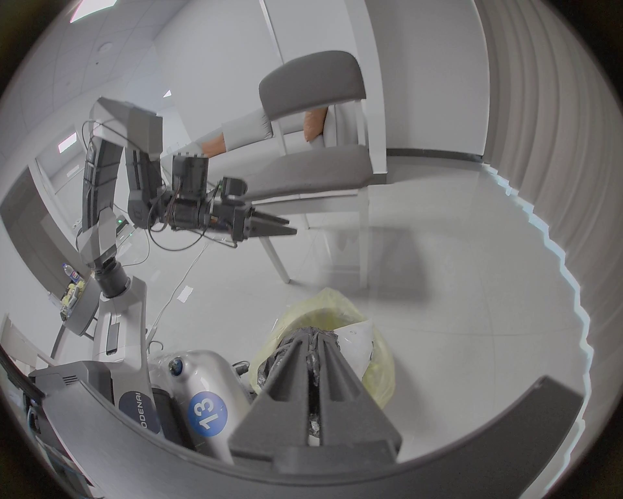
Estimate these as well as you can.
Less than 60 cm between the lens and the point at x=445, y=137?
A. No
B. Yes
A.
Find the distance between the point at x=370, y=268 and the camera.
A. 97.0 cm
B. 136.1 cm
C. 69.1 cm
C.
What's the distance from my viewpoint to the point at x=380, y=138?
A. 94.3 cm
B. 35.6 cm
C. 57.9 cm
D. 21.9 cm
A.
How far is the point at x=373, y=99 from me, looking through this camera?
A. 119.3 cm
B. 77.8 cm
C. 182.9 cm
B.
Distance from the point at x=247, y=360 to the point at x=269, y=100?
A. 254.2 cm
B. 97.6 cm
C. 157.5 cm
B.
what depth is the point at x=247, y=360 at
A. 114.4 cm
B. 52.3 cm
B.
